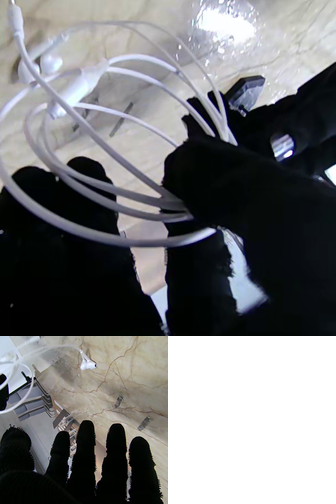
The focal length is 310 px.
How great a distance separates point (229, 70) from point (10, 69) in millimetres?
279

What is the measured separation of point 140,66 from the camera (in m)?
0.281

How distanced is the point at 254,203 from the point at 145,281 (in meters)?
0.595

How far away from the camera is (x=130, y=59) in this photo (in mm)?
264

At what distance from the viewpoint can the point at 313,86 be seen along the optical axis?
8.96 inches

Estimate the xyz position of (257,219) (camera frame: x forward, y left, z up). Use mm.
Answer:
(72, -19, -12)

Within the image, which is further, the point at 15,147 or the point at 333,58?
the point at 333,58

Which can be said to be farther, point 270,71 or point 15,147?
point 270,71

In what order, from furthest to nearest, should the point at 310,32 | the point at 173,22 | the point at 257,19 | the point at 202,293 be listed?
the point at 310,32 > the point at 257,19 > the point at 173,22 > the point at 202,293

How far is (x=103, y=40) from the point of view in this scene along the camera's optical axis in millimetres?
230

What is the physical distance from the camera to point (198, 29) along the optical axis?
29.7cm

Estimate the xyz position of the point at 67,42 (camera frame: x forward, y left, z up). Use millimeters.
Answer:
(209, 71, 88)

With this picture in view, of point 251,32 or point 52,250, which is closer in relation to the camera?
point 52,250

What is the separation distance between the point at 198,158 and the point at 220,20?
0.265 meters

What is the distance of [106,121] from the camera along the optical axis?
12.06 inches

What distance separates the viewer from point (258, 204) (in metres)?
0.073

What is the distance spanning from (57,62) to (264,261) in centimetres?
19.8

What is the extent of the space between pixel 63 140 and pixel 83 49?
9.3 centimetres

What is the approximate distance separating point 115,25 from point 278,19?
24.3 centimetres

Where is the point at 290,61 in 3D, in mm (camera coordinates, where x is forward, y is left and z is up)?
(505, -182, 162)

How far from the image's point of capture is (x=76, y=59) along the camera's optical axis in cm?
22.4

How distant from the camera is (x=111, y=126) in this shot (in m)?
0.319

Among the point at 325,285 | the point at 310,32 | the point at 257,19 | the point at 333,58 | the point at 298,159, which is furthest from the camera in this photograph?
the point at 333,58
